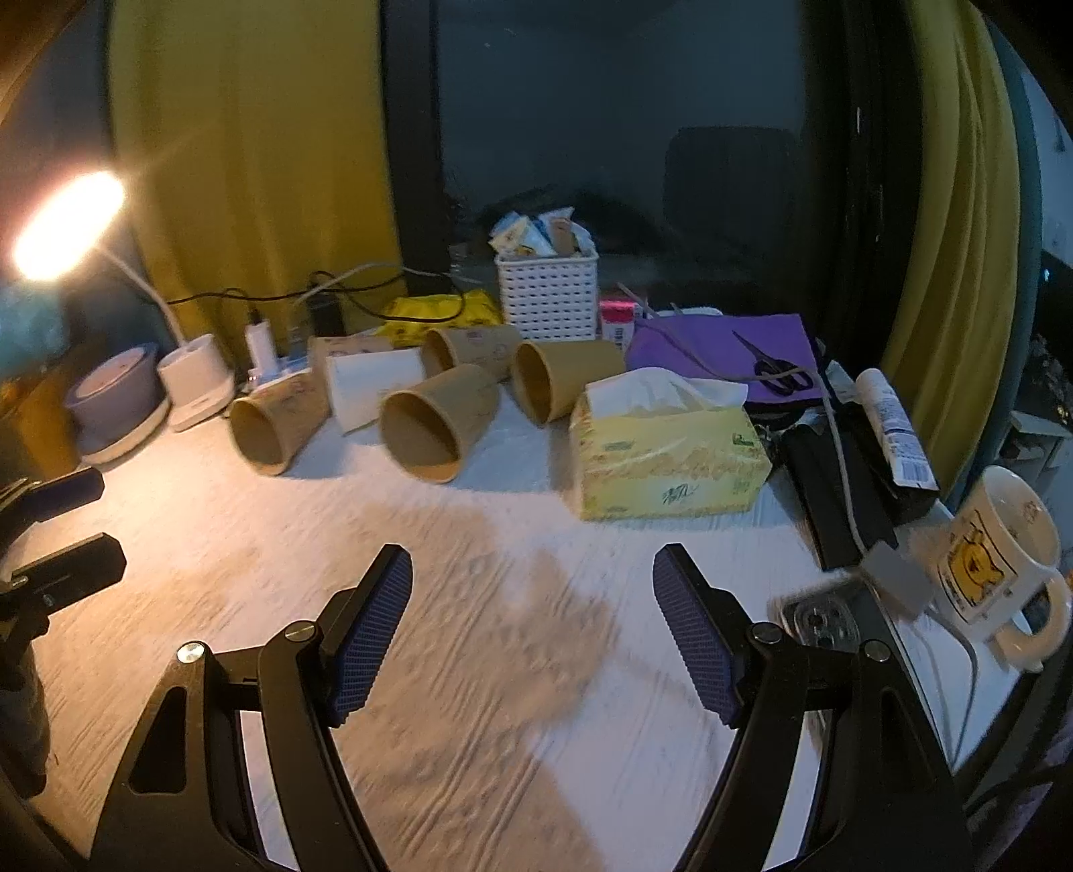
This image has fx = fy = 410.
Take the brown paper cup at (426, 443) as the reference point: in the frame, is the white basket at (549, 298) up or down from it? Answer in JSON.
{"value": "up"}
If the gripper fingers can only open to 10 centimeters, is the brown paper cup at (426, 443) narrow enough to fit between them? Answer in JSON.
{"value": true}
